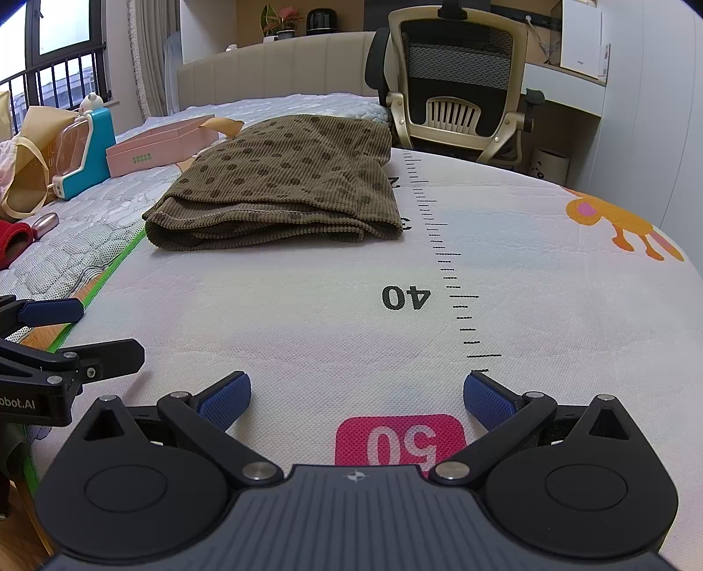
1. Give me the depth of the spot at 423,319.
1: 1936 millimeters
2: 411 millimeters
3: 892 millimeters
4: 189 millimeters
4
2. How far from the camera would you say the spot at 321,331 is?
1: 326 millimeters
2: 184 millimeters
2
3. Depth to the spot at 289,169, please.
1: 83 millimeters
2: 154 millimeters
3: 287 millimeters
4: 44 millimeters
3
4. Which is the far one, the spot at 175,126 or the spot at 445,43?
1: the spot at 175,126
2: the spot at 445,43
2
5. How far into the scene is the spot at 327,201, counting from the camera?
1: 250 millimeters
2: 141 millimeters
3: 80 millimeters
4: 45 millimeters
1
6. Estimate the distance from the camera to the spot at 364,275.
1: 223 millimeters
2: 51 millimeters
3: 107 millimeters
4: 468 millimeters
1
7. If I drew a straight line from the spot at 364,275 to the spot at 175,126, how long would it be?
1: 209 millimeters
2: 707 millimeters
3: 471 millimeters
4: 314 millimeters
2
